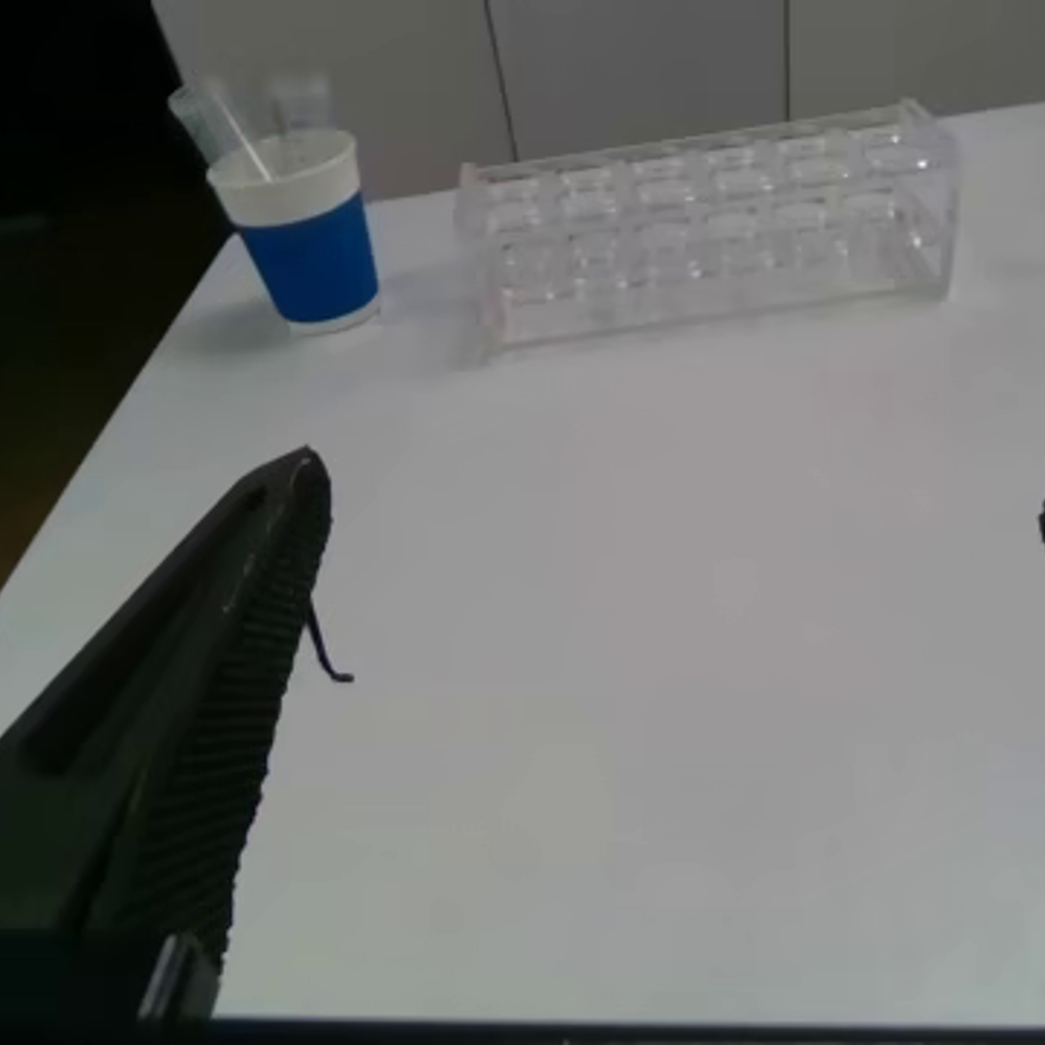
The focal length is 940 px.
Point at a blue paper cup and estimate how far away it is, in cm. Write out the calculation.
Position in the image: (297, 216)
Edges: (276, 140), (323, 331)
Size in the image = sqrt((323 - 276)**2 + (331 - 140)**2) = 197 px
True size ~ 10.2 cm
Depth = focal length * true size / size in the image = 940 * 10.2 / 197 = 48.7 cm
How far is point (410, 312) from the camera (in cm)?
53.0
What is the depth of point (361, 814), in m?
0.29
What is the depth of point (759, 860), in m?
0.26
